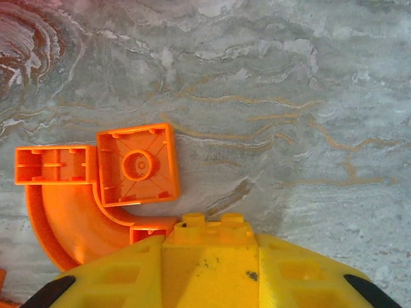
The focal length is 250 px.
What is the distance between the camera and the orange curved lego at column 65, row 215? Reply in plain English. -> Approximately 11.4 cm.
Could you estimate how far the yellow lego at column 209, row 253 is from the camera? Reply in plain English. -> 7.4 cm, roughly.
Distance between the orange curved lego at column 65, row 215 and pixel column 209, row 270 please
Reply in plain English. -> Estimated: 7.7 cm.
What's the distance from my viewpoint to pixel column 297, row 14? Reply in plain English. -> It's about 11.2 cm away.
